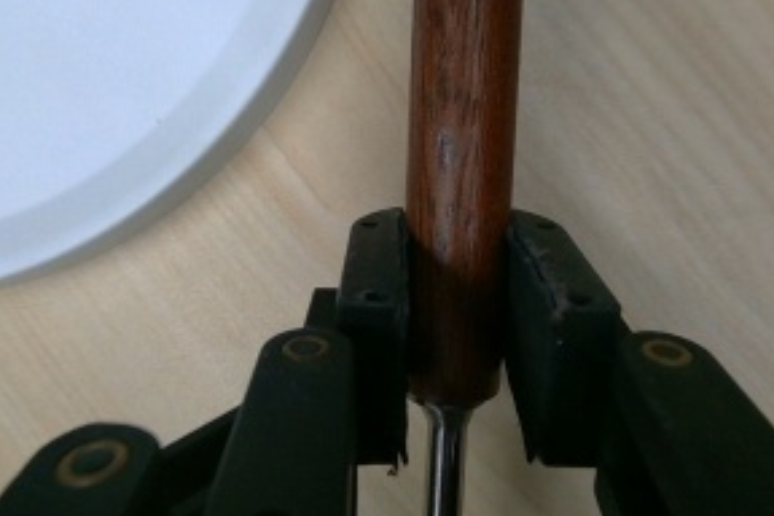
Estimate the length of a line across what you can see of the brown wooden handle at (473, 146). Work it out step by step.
Physical span ≈ 1.5 cm
Opposite edges: (409, 143), (511, 149)
Span in pixels = √((511 − 409)² + (149 − 143)²) = 102 px
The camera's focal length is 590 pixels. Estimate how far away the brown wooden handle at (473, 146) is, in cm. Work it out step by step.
Depth = focal length × physical span / span in pixels = 590 × 1.5 / 102 = 8.7 cm
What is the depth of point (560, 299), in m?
0.07
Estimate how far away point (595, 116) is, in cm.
13.0
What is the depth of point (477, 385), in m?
0.09
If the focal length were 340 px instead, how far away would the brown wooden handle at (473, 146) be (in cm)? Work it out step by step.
Depth = focal length × physical span / span in pixels = 340 × 1.5 / 102 = 5.0 cm
